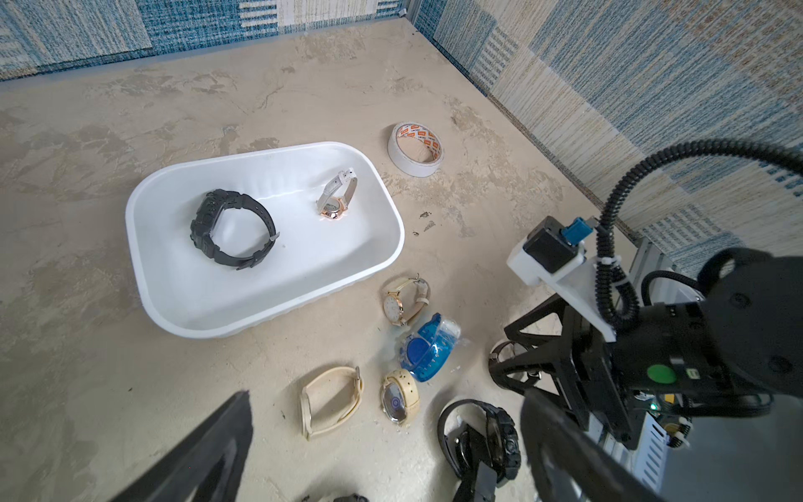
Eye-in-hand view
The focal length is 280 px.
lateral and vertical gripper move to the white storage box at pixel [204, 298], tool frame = 183 millimeters to the left and 85 millimeters down.
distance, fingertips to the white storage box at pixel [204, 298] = 260 millimeters.
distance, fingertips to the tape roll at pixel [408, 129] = 434 millimeters.
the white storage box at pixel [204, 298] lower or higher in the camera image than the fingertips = Higher.
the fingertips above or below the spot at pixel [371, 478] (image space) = Above.
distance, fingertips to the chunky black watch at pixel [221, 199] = 271 millimeters.
